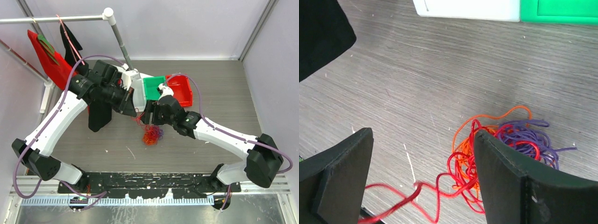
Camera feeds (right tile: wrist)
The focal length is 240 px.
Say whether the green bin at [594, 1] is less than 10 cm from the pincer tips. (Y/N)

N.

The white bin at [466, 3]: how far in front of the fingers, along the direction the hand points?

16.2 cm.

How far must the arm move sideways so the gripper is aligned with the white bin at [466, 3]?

Right 4.6 cm.

